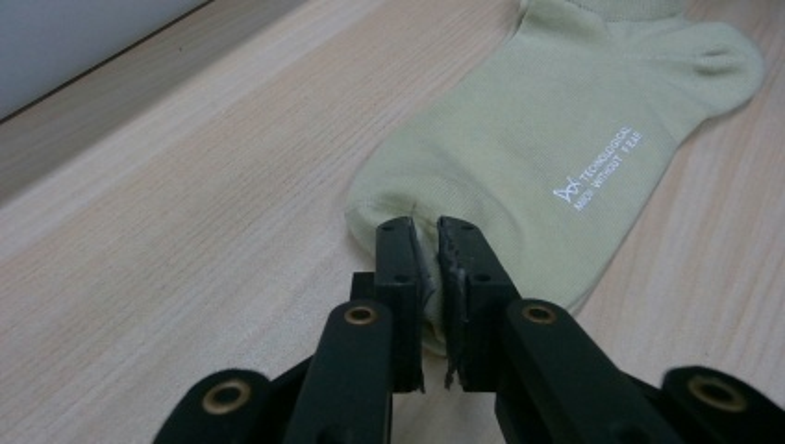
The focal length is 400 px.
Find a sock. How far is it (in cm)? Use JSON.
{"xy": [532, 156], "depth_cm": 13.0}
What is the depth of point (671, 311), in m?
0.12
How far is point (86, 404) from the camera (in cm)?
9.9
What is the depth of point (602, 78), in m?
0.16
